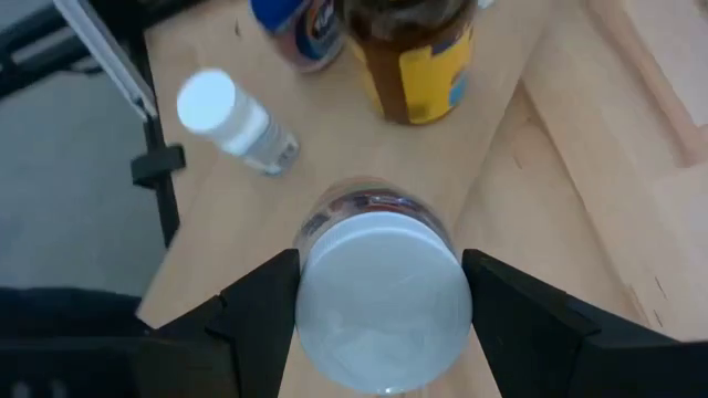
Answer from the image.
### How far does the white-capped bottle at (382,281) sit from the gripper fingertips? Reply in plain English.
Measured at the fingertips, my distance to the white-capped bottle at (382,281) is 0.5 inches.

